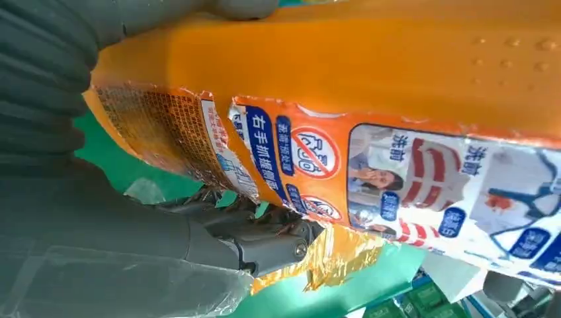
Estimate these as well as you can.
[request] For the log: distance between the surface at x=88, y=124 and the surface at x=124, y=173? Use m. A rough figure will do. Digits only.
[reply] 0.05
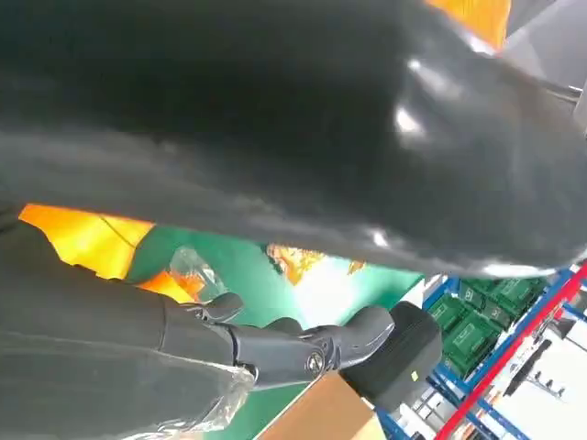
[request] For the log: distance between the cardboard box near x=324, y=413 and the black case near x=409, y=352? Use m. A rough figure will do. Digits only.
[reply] 0.21
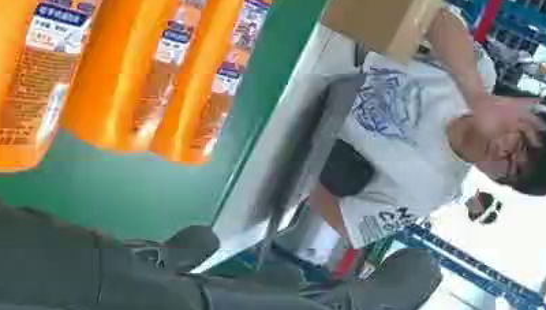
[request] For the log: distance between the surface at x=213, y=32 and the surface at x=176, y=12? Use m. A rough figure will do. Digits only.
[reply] 0.10
